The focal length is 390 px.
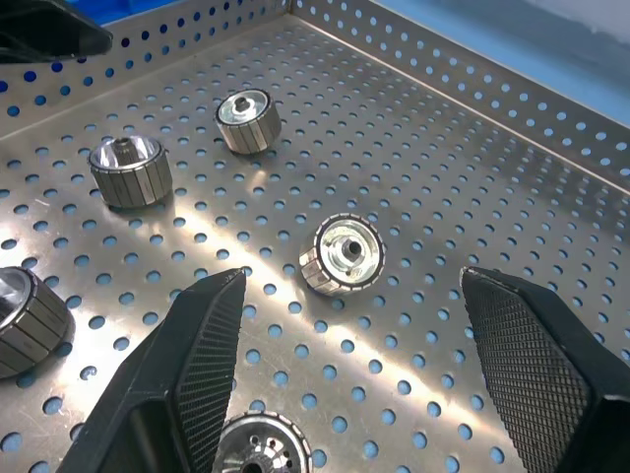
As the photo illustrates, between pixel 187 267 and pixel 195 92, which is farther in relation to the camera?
pixel 195 92

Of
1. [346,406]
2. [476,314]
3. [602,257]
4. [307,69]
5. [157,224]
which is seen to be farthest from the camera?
[307,69]

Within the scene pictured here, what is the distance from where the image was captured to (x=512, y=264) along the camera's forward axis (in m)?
0.245

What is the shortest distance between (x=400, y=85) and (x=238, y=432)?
31.0 centimetres

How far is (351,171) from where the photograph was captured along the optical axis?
26.9 cm

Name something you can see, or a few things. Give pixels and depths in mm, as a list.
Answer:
- roller [341,253]: 191 mm

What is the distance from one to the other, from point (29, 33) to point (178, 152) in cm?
9.3

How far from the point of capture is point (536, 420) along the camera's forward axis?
0.228 feet

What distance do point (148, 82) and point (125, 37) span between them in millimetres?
33

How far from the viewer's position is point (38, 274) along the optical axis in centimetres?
18.4

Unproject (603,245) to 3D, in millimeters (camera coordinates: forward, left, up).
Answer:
(272, -207, -7)

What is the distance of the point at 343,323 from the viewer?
19.9cm

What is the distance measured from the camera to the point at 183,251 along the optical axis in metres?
0.207

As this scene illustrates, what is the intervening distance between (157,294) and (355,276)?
0.098 metres

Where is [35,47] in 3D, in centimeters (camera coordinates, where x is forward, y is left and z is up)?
(19.4, 13.7, 9.4)

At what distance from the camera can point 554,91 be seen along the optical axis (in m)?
0.307

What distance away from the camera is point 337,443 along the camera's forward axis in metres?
0.166

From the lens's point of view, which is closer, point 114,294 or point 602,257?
point 114,294
